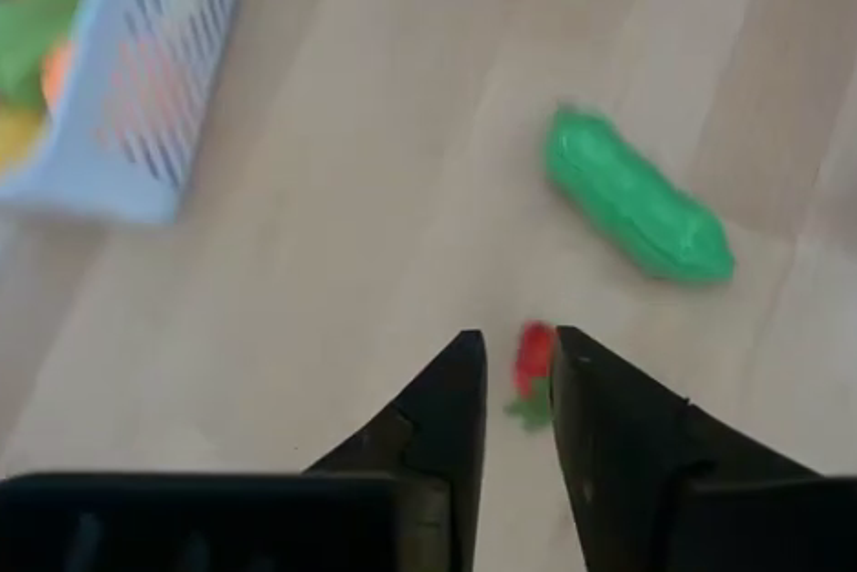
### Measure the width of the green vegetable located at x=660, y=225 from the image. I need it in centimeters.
Around 2.9 cm across.

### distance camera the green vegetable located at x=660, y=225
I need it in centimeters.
I'd say 21.1 cm.

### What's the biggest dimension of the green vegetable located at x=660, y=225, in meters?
0.085 m or so.

